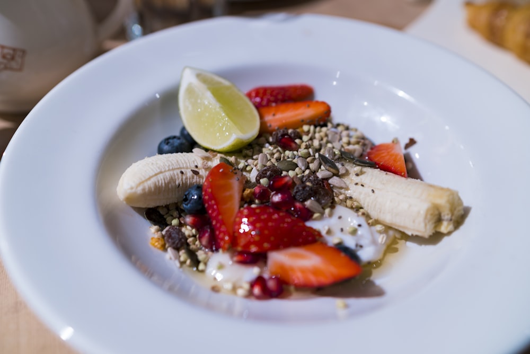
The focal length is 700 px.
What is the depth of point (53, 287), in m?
0.24
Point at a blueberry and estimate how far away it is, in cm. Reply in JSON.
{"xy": [174, 145], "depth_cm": 31.9}
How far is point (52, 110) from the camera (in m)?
0.30
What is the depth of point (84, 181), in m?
0.28
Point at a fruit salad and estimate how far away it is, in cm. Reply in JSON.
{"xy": [281, 195], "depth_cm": 29.2}
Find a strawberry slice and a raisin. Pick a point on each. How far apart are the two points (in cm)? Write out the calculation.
Strawberry slice: at (312, 265), depth ≈ 27.0 cm
Raisin: at (313, 191), depth ≈ 29.5 cm
Offset across the image ≈ 2.8 cm
Depth offset = 29.5 - 27.0 = 2.5 cm
Total distance = √(offset across the image² + depth offset²) = √(2.8² + 2.5²) = 3.8 cm
